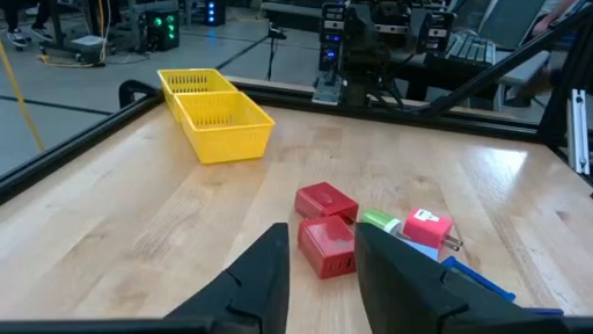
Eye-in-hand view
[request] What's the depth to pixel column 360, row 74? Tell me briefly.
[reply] From the viewpoint of this photo, pixel column 360, row 74 is 28.0 in away.
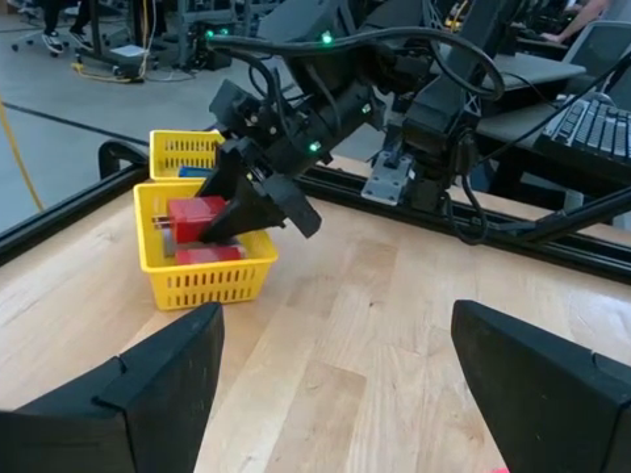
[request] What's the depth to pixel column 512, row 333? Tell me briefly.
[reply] From the viewpoint of this photo, pixel column 512, row 333 is 3.3 in away.
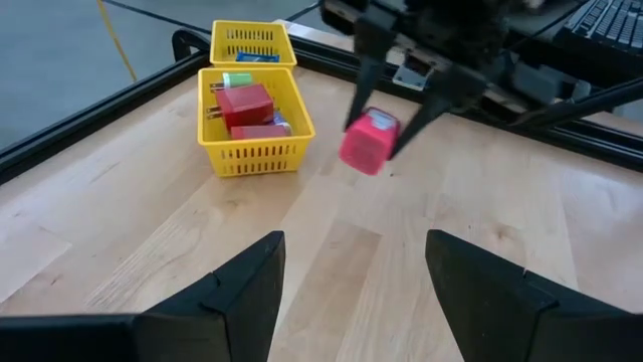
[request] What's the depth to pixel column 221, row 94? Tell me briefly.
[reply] From the viewpoint of this photo, pixel column 221, row 94 is 14.3 in away.
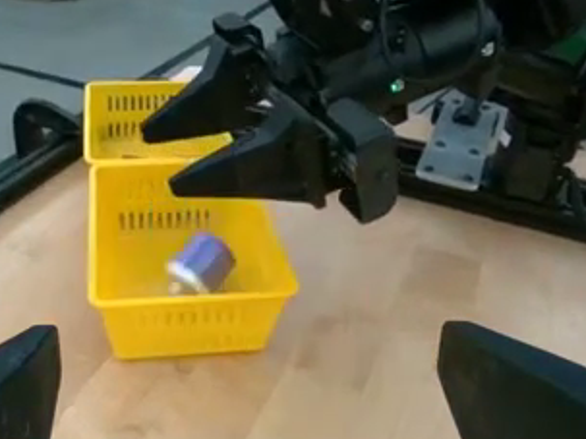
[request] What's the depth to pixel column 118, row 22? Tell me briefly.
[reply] From the viewpoint of this photo, pixel column 118, row 22 is 141.1 in away.
